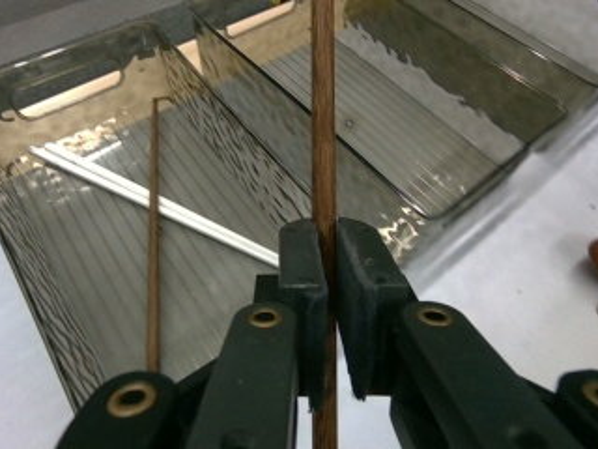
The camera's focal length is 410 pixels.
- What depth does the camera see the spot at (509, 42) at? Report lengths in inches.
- around 12.9 inches
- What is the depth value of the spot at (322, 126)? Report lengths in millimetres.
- around 87 millimetres
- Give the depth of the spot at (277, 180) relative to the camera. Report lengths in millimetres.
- around 262 millimetres
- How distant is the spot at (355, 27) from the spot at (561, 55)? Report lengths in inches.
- around 8.9 inches
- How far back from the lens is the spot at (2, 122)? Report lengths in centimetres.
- around 30.0 centimetres
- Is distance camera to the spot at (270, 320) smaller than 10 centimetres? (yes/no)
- yes
